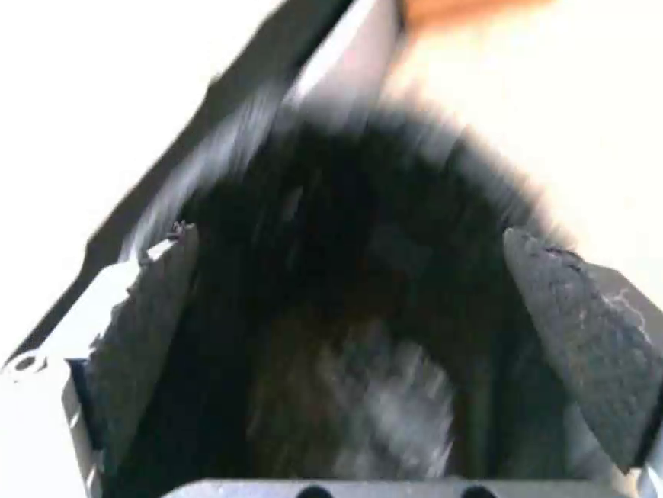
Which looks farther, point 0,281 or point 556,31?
point 556,31

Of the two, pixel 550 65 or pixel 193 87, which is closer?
pixel 193 87

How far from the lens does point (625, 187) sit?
55.3 cm

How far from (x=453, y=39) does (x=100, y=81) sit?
87.1 cm

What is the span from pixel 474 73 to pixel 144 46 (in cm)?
71.2

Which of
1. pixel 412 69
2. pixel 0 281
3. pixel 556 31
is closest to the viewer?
pixel 0 281

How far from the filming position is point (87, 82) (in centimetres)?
46.9

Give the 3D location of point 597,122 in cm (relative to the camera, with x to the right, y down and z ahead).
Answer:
(45.8, -16.4, 64.3)

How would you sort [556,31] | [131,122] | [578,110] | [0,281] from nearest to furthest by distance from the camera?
1. [0,281]
2. [131,122]
3. [578,110]
4. [556,31]

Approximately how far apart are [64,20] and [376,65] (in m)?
0.733

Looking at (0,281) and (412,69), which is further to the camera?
(412,69)

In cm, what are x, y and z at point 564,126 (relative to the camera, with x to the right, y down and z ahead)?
(41.8, -16.6, 67.0)

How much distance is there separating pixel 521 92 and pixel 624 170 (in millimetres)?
258

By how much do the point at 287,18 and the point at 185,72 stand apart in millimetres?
290

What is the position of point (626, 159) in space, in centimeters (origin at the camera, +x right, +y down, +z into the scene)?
(45.5, -10.4, 58.0)

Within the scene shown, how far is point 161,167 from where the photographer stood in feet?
1.951

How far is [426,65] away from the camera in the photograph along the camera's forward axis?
0.991m

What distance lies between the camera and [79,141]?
0.469 metres

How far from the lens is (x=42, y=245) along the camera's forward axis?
444mm

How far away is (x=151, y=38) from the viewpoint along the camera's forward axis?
530 millimetres

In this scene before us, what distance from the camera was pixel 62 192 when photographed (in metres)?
0.454

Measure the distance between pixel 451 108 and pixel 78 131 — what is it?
71.2 centimetres

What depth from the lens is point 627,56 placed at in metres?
0.702
